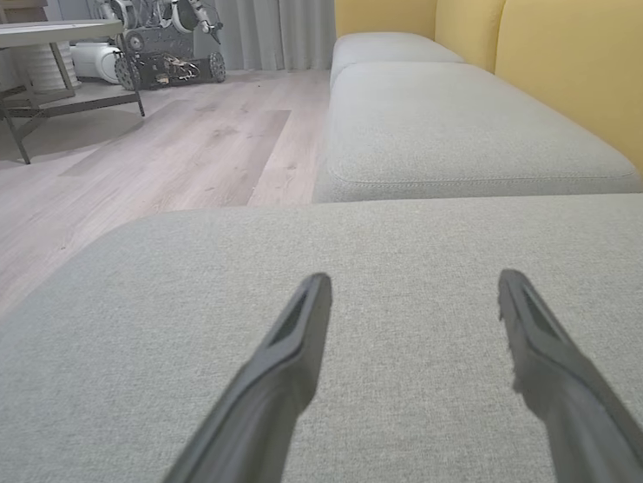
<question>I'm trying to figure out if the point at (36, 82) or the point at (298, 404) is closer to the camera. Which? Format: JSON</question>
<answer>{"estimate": "point at (298, 404)"}</answer>
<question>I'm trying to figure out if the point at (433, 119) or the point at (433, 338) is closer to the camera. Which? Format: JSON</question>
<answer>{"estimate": "point at (433, 338)"}</answer>
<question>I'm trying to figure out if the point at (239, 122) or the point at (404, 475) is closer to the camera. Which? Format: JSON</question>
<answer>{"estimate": "point at (404, 475)"}</answer>
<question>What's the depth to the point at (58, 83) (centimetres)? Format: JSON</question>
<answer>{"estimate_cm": 299.2}</answer>
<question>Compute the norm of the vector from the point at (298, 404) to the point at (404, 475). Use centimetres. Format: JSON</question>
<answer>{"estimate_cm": 15.8}</answer>
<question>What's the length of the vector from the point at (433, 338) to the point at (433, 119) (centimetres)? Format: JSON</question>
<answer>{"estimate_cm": 61.4}</answer>
